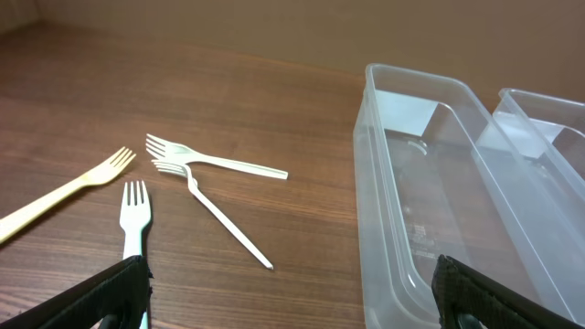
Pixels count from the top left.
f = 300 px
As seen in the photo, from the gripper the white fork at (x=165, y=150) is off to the left.
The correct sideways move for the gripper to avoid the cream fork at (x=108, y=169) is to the right.
